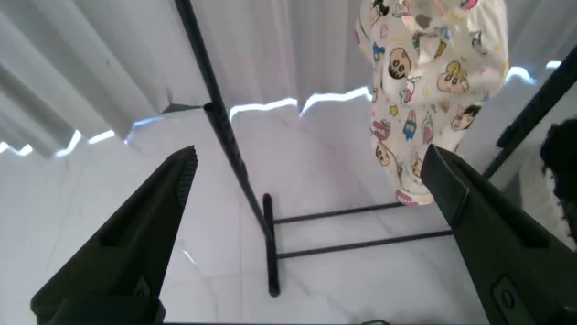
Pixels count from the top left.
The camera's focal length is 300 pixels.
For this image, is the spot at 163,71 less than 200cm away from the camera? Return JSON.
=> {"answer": true}
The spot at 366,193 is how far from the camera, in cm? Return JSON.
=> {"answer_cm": 125.5}
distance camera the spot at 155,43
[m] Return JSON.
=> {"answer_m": 1.262}
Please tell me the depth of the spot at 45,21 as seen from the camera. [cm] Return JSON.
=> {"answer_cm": 108.0}
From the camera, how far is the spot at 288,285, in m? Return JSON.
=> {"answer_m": 1.079}
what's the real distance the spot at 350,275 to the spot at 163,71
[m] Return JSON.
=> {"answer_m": 1.210}
